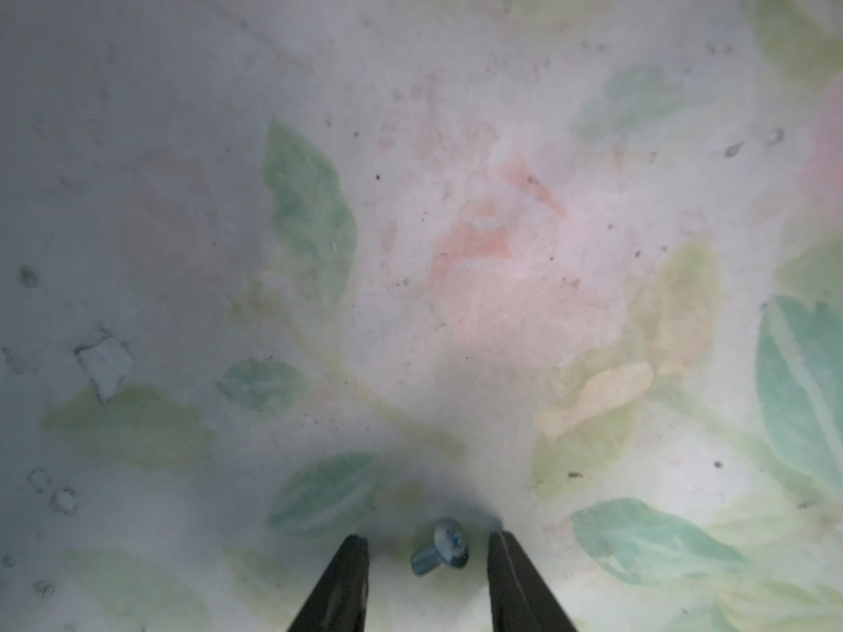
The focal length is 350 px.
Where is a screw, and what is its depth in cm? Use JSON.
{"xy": [449, 549], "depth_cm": 9.5}
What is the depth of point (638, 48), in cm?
7.0
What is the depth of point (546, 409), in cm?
8.8
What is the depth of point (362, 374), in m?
0.09
